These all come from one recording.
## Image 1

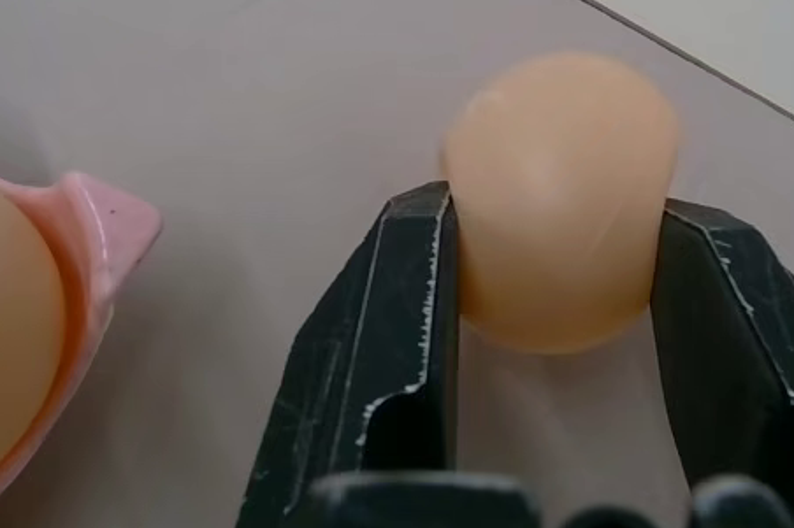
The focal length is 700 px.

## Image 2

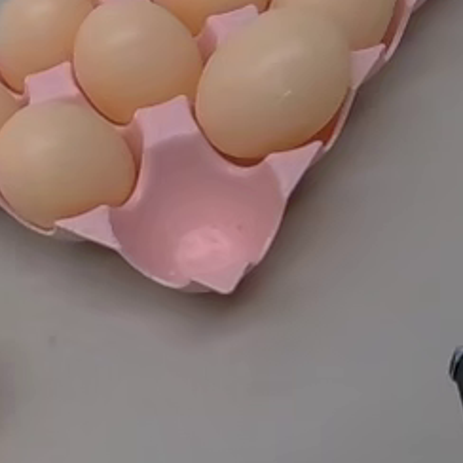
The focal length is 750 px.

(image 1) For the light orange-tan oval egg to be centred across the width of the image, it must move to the left.
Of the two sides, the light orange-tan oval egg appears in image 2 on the left.
